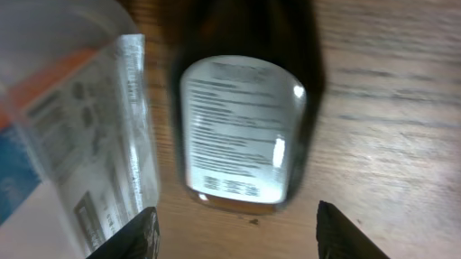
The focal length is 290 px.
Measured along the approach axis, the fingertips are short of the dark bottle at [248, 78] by 0.007m.
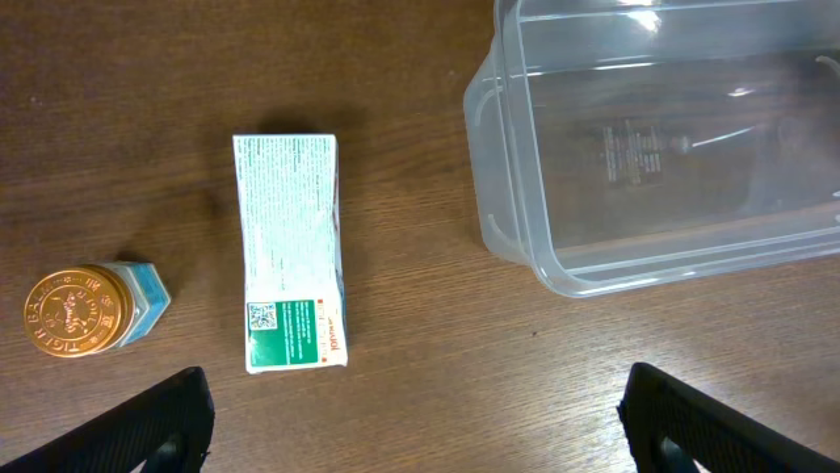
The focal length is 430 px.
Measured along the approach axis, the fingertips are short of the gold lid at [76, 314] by 0.075m.
